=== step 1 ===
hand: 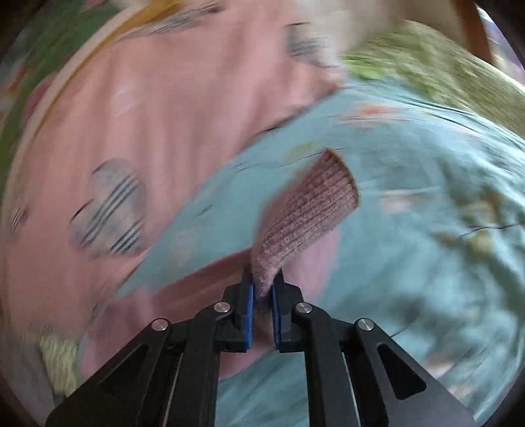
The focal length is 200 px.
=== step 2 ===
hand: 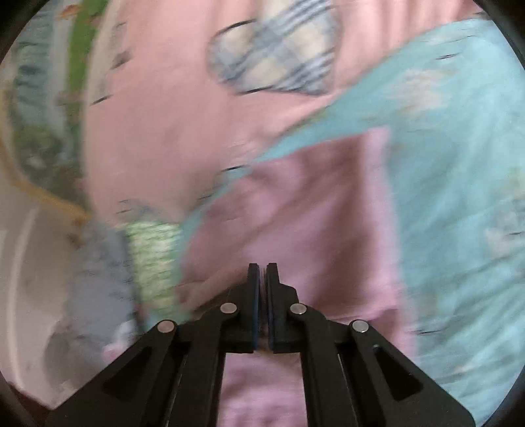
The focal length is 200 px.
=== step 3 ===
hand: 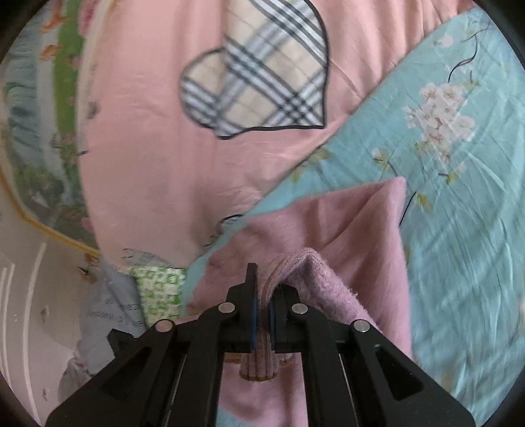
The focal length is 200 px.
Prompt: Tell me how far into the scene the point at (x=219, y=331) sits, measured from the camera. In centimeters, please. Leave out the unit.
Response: 6.7

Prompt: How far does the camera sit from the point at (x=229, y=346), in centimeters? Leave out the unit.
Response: 6.7

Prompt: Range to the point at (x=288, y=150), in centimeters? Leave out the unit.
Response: 25.8

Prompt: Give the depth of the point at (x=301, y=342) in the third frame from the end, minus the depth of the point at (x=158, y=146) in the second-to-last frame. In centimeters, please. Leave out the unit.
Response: -27.0

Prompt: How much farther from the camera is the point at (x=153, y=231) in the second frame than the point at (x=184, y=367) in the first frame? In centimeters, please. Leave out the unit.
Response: 54.5

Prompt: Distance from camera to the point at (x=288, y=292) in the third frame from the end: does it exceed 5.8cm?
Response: Yes

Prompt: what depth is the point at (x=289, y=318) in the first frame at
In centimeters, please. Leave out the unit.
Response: 7.5

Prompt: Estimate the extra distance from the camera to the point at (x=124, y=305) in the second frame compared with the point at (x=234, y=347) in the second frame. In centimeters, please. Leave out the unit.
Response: 49.8

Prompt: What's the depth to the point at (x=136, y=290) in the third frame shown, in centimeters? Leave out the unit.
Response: 60.1

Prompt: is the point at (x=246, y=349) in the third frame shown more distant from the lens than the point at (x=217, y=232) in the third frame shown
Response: No

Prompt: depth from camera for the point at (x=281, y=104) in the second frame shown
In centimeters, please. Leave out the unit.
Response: 27.5

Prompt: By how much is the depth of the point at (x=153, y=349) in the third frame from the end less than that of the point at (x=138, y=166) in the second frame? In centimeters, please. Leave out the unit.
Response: 32.6

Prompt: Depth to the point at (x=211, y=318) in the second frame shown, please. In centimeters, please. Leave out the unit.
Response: 7.3

